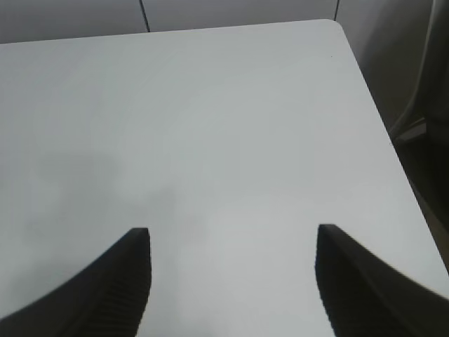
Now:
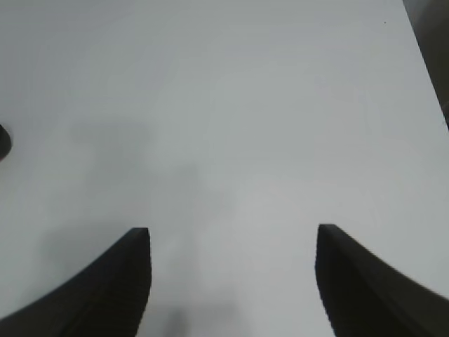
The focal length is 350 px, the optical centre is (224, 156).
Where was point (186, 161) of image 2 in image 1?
[156, 197]
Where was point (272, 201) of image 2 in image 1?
[240, 227]
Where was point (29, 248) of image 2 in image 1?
[5, 298]
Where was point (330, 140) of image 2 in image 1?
[288, 165]
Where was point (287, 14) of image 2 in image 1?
[241, 51]
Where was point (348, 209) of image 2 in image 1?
[309, 228]
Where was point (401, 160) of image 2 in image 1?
[353, 178]
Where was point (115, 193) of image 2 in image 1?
[88, 235]
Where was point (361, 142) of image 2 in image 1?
[316, 165]
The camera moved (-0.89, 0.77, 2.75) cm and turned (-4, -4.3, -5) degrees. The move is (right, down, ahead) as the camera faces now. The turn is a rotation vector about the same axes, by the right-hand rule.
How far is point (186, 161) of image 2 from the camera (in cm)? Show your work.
In image 1: (156, 197)
Lens distortion: small
Without the rotation = (156, 197) rotated by (4, 4.3, 5) degrees = (181, 167)
Disparity in y = 167 - 161 = 6 px, too small to triangulate
Estimated depth: about 40.6 cm
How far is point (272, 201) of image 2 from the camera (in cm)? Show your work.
In image 1: (240, 227)
Lens distortion: small
Without the rotation = (240, 227) rotated by (4, 4.3, 5) degrees = (261, 204)
Disparity in x = 261 - 272 = -11 px
Pixels from centre = 261 - 224 = 37 px
Depth = (focal length * move right - pixels from centre * move ahead) / disparity = (350 * (-0.89) - 37 * 2.75) / (-11) = (-311.5 - 101.75) / (-11) = -413.25 / (-11) = 37.6 cm
